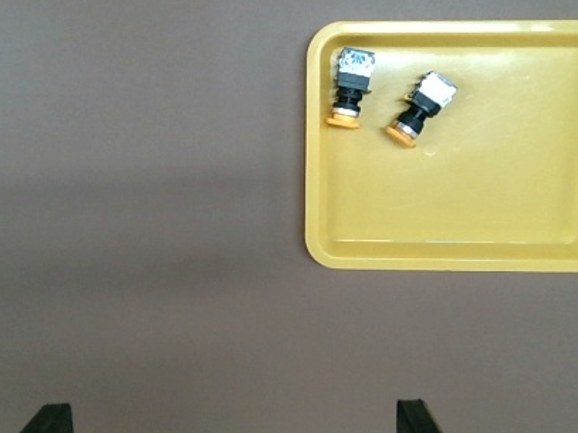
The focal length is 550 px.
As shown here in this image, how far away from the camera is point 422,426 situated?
0.432 feet

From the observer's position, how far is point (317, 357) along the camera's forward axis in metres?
0.671

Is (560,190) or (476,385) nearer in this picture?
(560,190)

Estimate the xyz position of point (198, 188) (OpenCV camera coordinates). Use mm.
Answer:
(-105, -33, 629)

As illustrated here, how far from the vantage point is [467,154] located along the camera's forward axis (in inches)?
24.11

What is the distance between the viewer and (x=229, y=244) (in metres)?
0.643

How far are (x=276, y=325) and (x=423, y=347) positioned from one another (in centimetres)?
17.9

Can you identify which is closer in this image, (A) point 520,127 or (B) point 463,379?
(A) point 520,127

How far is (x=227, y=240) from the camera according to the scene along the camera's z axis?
2.104ft

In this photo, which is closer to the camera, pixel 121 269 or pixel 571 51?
pixel 571 51

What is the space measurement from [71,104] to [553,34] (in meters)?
0.522

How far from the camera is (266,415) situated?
691 millimetres

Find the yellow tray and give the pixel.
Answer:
(497, 193)

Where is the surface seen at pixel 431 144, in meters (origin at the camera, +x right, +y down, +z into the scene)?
(0.156, -0.080, 0.611)

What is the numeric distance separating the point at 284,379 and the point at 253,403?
52mm

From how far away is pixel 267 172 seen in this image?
0.622m

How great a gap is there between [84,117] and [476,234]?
1.525 feet

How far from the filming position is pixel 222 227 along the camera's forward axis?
0.638 m
